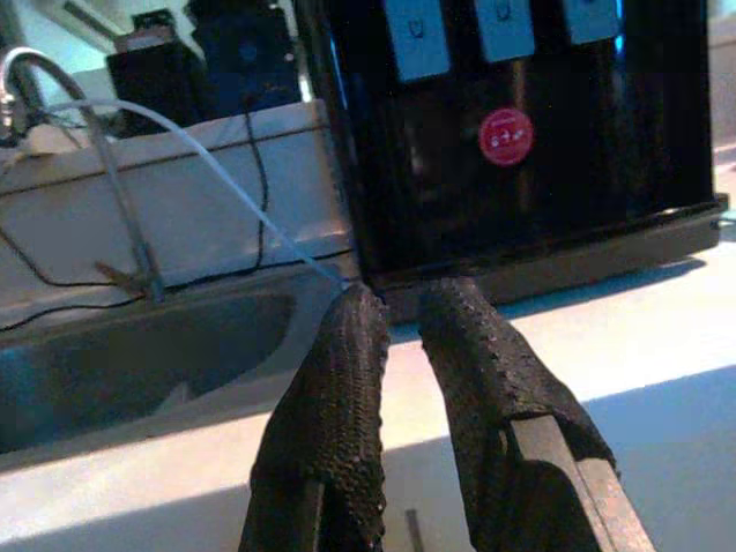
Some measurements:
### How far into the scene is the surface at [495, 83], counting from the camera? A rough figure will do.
32cm.

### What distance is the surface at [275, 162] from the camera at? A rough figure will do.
It's 56cm away.

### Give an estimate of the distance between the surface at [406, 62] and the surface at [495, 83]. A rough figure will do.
Estimated: 6cm.

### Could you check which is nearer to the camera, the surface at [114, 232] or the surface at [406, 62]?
The surface at [406, 62] is closer.

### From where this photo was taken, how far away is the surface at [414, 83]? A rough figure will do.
Somewhere near 33cm.

